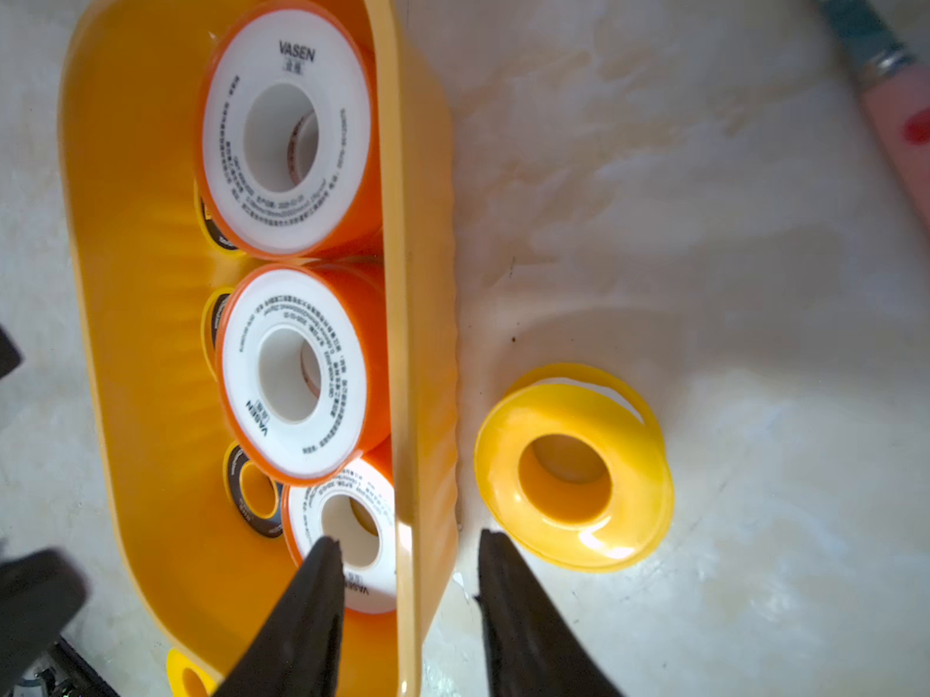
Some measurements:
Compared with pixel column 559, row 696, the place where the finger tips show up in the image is higher.
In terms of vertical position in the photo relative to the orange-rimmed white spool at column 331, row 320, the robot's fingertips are further down.
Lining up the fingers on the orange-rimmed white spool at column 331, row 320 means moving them 2.6 cm left and 3.5 cm up.
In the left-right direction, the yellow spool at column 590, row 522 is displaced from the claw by 5.4 cm right.
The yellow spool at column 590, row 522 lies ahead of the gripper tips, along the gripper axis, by 2.3 cm.
